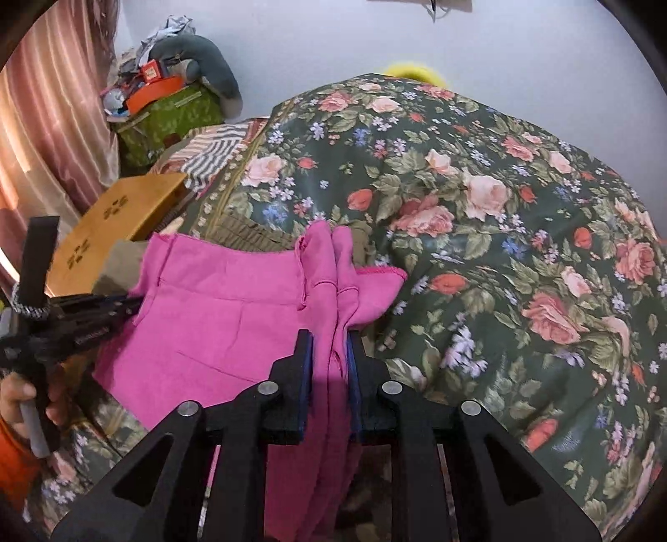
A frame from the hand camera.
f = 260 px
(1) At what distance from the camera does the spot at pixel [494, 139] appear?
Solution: 261mm
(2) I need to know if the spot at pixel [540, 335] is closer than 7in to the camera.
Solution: yep
